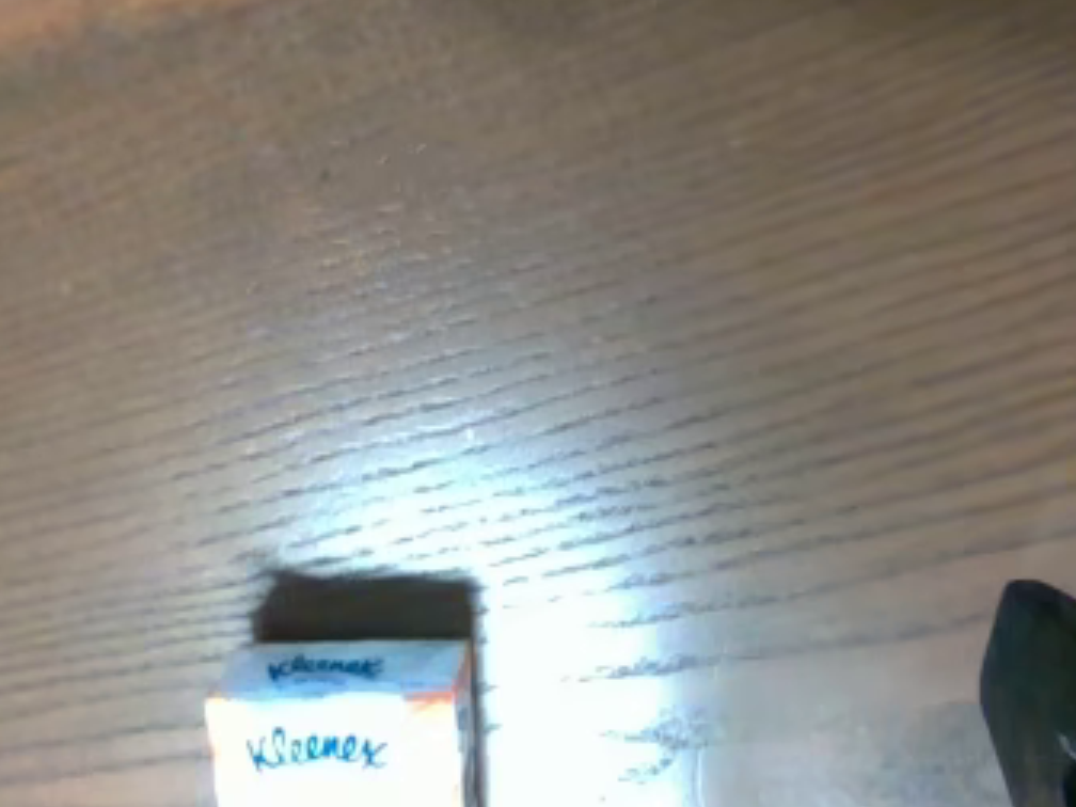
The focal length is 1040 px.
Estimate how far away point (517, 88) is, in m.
0.21
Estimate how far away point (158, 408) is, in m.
0.23
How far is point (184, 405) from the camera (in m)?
0.23
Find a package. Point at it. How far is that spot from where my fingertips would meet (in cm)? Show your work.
Where the fingertips would meet: pixel (439, 685), depth ≈ 9.5 cm
Package: pixel (341, 718), depth ≈ 20.8 cm
Ahead = object depth - fingertip depth = 20.8 - 9.5 = 11.3 cm
Right of the fingertips ≈ -2.0 cm
Down from the fingertips ≈ 4.9 cm
Total distance = √(ahead² + right² + down²) = √(11.3² + (-2.0)² + 4.9²) = 12.5 cm
